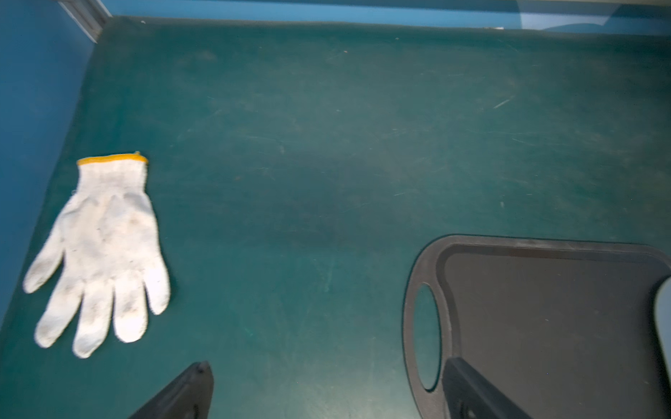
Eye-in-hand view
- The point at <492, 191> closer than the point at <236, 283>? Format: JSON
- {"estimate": false}
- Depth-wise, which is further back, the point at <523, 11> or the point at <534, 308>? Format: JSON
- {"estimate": "point at <523, 11>"}
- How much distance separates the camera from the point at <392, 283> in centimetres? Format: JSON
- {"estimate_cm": 26}
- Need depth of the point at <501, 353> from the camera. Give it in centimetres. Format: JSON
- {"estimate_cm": 24}
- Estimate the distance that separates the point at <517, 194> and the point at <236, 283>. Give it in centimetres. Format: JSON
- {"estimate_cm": 34}
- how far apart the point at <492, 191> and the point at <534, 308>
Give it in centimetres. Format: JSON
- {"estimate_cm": 13}
